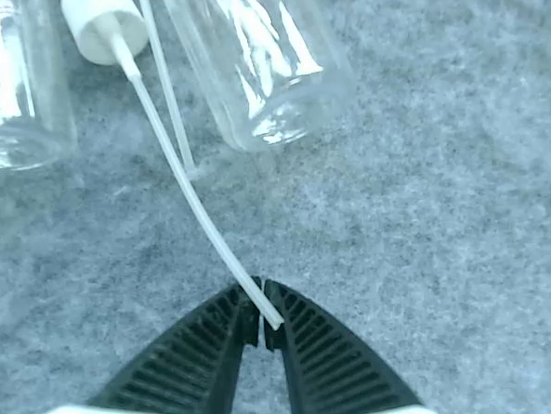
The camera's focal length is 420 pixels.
- pixel x=80, y=262 camera depth (centimeters): 14.2
- pixel x=279, y=366 camera depth (centimeters): 13.1
- pixel x=550, y=225 camera depth (centimeters): 13.2
- pixel x=265, y=383 camera depth (centimeters): 13.1
- pixel x=136, y=349 camera depth (centimeters): 13.6
- pixel x=144, y=183 camera depth (centimeters): 14.4
